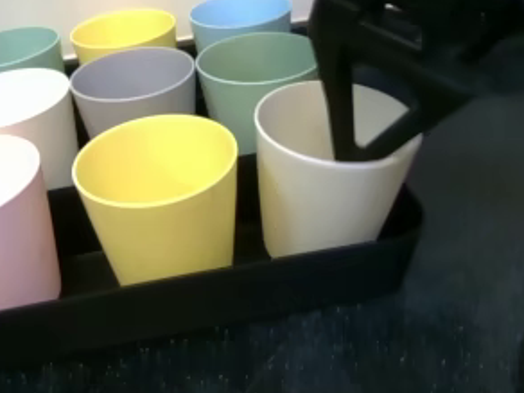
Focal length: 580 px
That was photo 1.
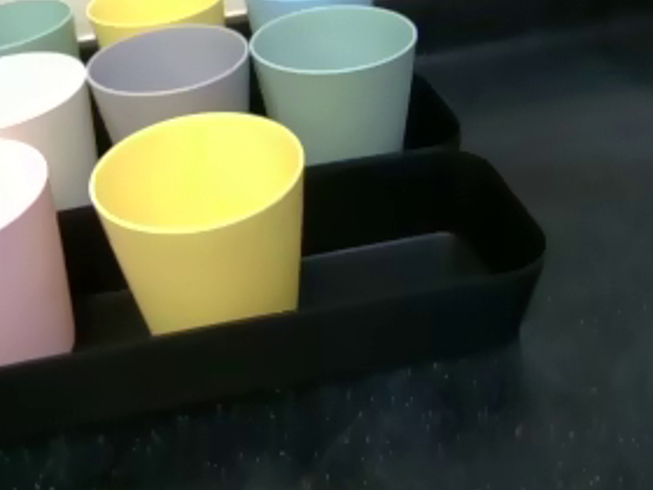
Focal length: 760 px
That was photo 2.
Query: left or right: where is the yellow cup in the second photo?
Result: left
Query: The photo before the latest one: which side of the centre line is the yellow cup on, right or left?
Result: left
